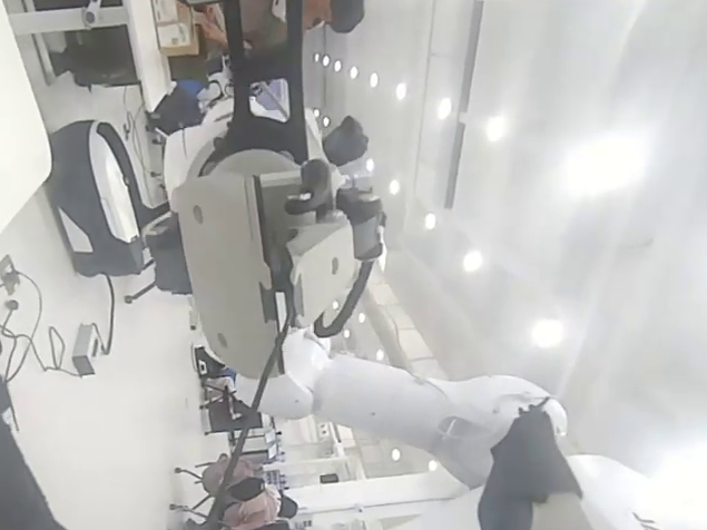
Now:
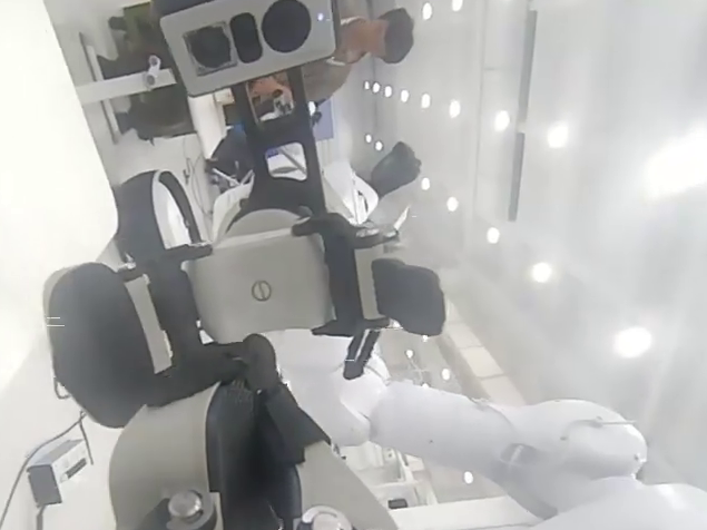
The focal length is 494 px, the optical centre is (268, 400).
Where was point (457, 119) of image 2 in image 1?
[402, 102]
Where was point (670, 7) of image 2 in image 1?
[603, 13]
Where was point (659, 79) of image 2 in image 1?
[589, 82]
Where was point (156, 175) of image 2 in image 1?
[94, 125]
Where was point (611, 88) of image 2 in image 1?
[546, 86]
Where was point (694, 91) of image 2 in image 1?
[617, 98]
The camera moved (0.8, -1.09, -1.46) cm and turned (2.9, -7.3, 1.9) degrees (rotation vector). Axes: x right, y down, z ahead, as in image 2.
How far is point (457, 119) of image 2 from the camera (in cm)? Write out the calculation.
Same point in image 1: (402, 102)
Lens distortion: small
With the camera's turn undone = (402, 102) rotated by (-2.9, 7.3, -1.9) degrees = (457, 118)
Parallax in y = 118 - 119 = -1 px, too small to triangulate
Depth: about 591.5 cm
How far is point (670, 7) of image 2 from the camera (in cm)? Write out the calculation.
Same point in image 1: (603, 13)
Lens distortion: small
With the camera's turn undone = (603, 13) rotated by (-2.9, 7.3, -1.9) degrees = (673, 4)
Parallax in x = 673 - 670 = 3 px, too small to triangulate
Depth: about 340.5 cm
